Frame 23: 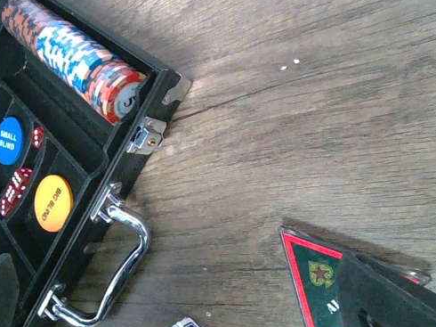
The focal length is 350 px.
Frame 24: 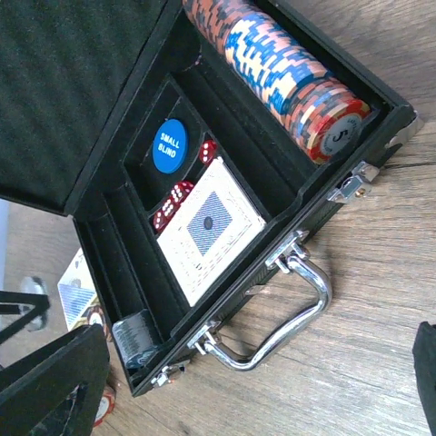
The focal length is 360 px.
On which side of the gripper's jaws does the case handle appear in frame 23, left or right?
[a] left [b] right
a
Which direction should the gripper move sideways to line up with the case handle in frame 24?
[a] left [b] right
b
